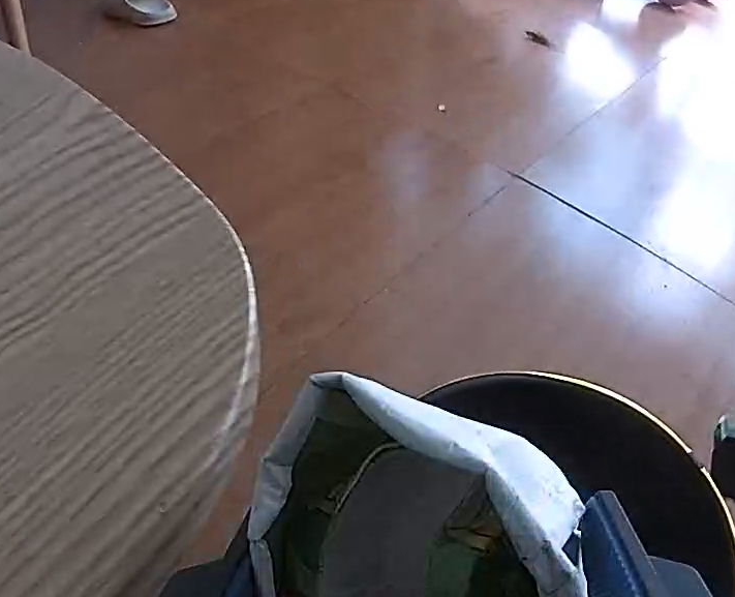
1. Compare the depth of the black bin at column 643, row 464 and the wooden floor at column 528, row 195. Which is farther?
The wooden floor
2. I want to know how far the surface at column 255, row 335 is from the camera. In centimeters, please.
15.9 cm
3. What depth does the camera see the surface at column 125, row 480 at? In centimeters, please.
12.7 cm
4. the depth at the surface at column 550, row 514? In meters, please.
0.094 m
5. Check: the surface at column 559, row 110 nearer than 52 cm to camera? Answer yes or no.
No
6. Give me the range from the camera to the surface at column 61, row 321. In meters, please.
0.155 m
